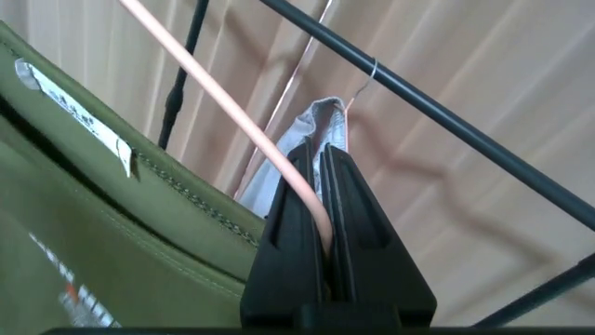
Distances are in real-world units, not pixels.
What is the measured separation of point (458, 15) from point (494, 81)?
0.451ft

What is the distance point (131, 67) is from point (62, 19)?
26.7 cm

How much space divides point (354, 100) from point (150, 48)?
2.135ft

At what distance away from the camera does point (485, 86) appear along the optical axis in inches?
21.84

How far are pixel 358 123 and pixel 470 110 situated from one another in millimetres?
224

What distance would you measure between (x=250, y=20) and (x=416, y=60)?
1.149 feet

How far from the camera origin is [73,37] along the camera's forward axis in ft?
3.132

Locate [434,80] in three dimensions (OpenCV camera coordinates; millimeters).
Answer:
(265, -169, 577)

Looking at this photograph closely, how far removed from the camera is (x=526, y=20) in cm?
48.3

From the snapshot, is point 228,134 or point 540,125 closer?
point 540,125

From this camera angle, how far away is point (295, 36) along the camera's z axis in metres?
0.641

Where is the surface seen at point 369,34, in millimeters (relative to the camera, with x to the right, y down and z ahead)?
(141, -262, 587)

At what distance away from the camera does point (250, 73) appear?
711 mm

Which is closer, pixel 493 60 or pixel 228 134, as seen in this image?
pixel 493 60

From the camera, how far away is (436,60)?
56.2 cm

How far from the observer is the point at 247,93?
0.753 m

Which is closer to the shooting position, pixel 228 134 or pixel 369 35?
pixel 369 35

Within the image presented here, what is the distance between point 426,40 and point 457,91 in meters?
0.114

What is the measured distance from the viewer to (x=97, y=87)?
105.4 centimetres

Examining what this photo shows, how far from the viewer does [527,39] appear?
49.9cm

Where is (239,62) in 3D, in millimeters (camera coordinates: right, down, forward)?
(-136, -246, 699)
